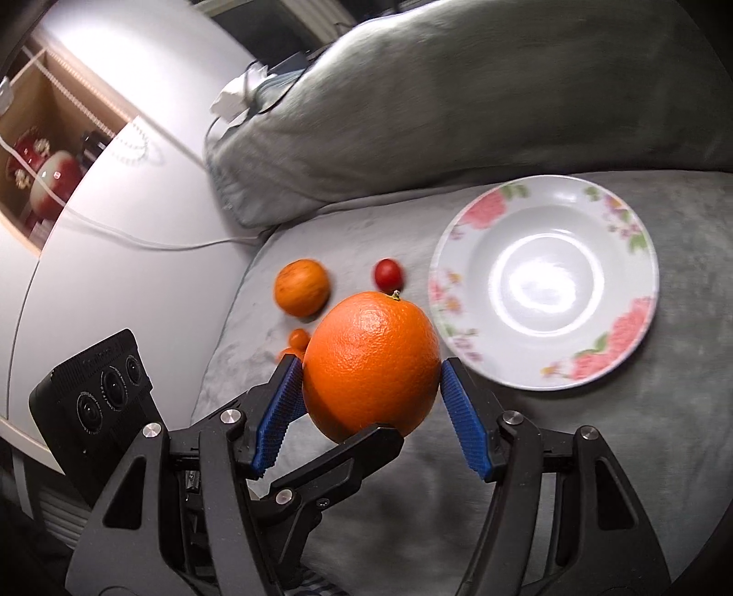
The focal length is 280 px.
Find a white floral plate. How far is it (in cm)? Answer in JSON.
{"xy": [543, 286], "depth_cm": 18.9}
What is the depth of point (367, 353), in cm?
10.2
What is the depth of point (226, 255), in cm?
49.8
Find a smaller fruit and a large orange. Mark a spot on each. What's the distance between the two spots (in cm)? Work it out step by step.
Smaller fruit: pixel (388, 272), depth: about 27.0 cm
Large orange: pixel (372, 356), depth: about 10.1 cm
Difference across the image: about 4.5 cm
Depth difference = 27.0 - 10.1 = 16.9 cm
Straight-line distance = sqrt(difference across the image^2 + depth difference^2) = sqrt(4.5^2 + 16.9^2) = 17.5 cm
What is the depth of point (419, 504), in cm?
15.8
